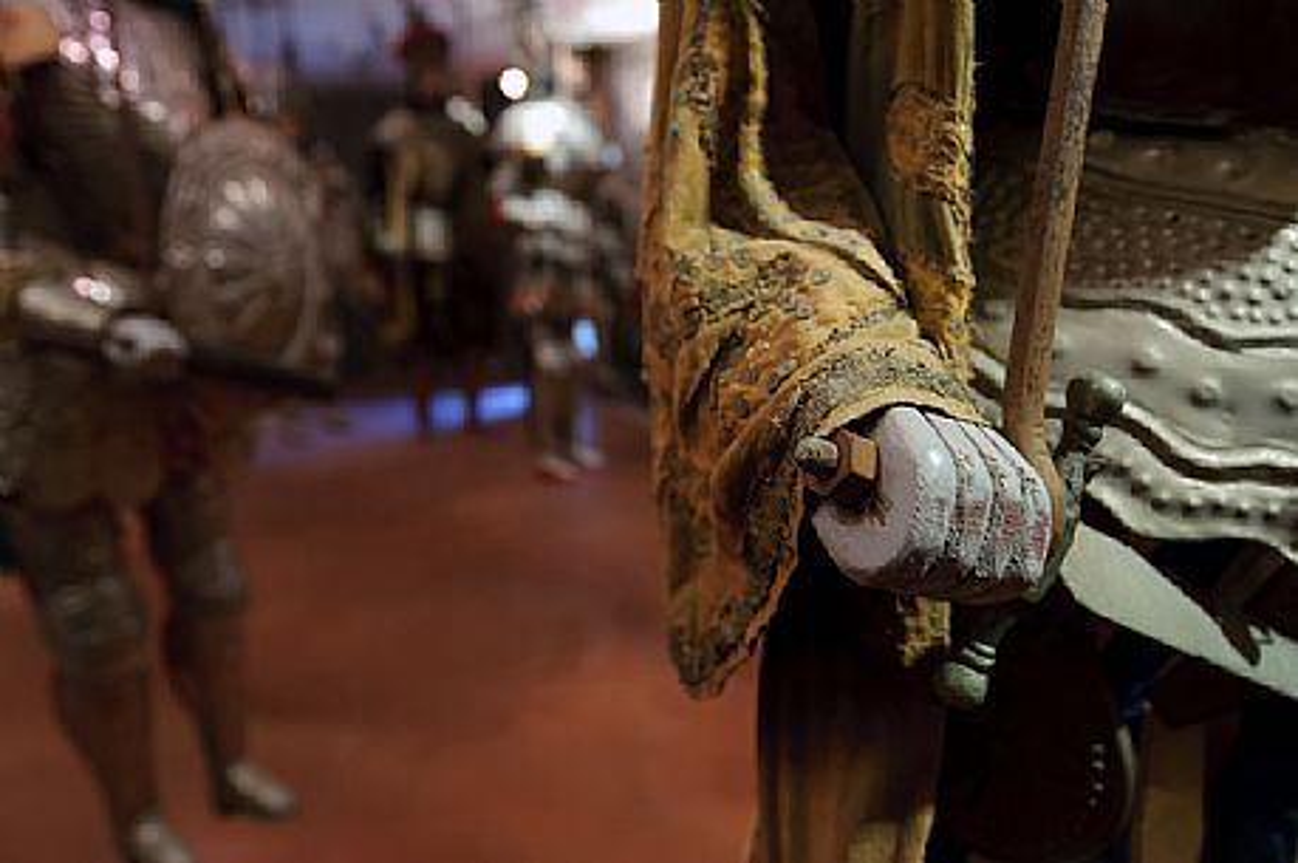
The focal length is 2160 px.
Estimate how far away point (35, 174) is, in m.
2.14
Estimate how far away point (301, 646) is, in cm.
290.4
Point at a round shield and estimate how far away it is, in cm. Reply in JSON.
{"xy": [244, 244], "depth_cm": 216.6}
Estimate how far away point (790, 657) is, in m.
1.42
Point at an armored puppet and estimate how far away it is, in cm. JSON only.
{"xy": [434, 222], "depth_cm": 395.9}
